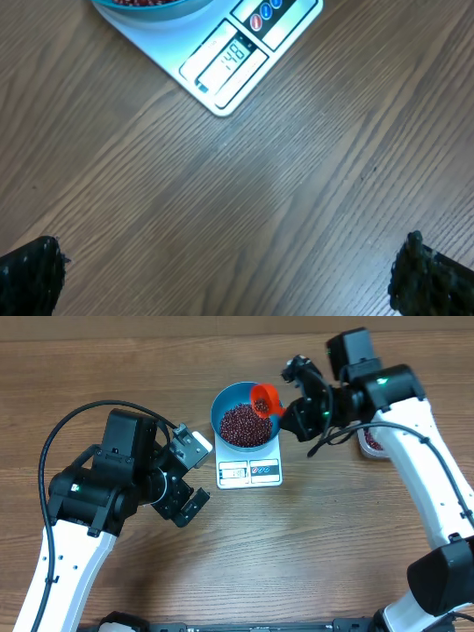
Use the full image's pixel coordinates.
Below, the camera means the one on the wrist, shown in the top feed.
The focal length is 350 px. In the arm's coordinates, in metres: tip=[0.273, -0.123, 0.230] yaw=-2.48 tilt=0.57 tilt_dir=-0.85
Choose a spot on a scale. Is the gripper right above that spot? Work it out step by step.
Scale: pixel (244, 46)
Where the gripper would land: (242, 199)
Offset right in the image ~ 0.000 m
Offset up in the image ~ 0.140 m
Image right, in the arm's axes = (cos(yaw), sin(yaw)) = (cos(-2.48), sin(-2.48)) = (-0.789, -0.614)
Image up, in the arm's axes = (-sin(yaw), cos(yaw)) = (0.614, -0.789)
Move = offset right * image right + offset up * image up = 0.000 * (-0.789, -0.614) + 0.140 * (0.614, -0.789) = (0.086, -0.110) m
New position = tip + move = (0.273, -0.123) + (0.086, -0.110) = (0.359, -0.233) m
Distance to move = sqrt(0.086**2 + (-0.110)**2) = 0.140 m
Lined up (within 0.02 m)? 0.140 >= 0.02, so no
